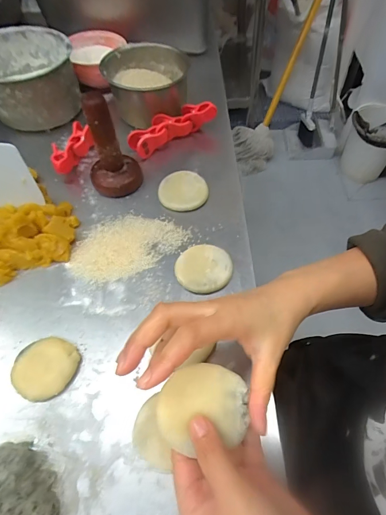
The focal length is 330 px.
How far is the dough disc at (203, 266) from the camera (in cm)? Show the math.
Edges: (174, 269), (233, 269)
Actual size ≈ 7.1 cm
Size in the image = 233 − 174 = 59 px
Distance = focal length × actual size / size in the image = 330 × 7.1 / 59 = 39.7 cm
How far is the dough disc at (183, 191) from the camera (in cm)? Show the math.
Edges: (157, 191), (208, 191)
Actual size ≈ 7.2 cm
Size in the image = 208 − 157 = 51 px
Distance = focal length × actual size / size in the image = 330 × 7.2 / 51 = 46.6 cm
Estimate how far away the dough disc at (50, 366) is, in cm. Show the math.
Edges: (11, 369), (78, 369)
Actual size ≈ 6.7 cm
Size in the image = 78 − 11 = 67 px
Distance = focal length × actual size / size in the image = 330 × 6.7 / 67 = 33.0 cm
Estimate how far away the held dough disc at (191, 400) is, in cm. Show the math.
Edges: (195, 364), (194, 458)
Actual size ≈ 6.7 cm
Size in the image = √((195 − 194)² + (458 − 364)²) = 94 px
Distance = focal length × actual size / size in the image = 330 × 6.7 / 94 = 23.5 cm
